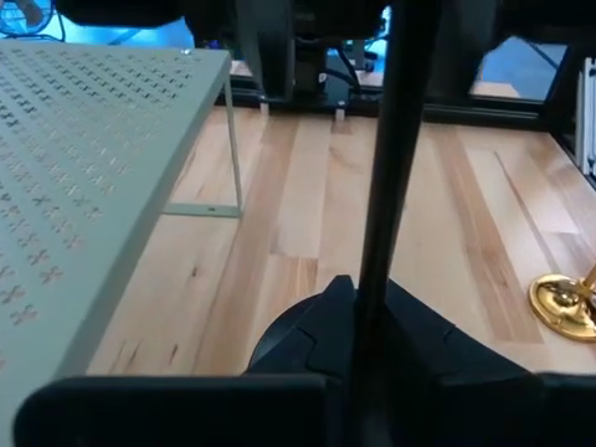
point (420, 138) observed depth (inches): 21.3
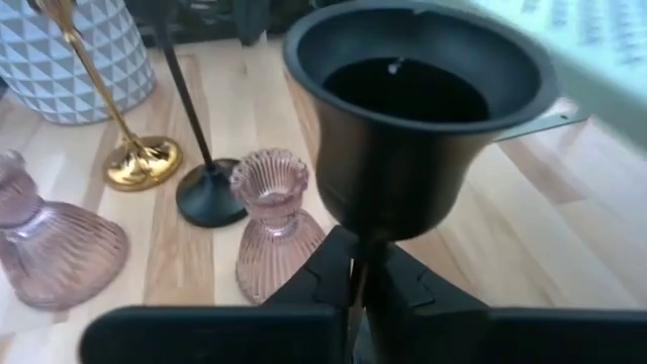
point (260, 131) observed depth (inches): 12.8
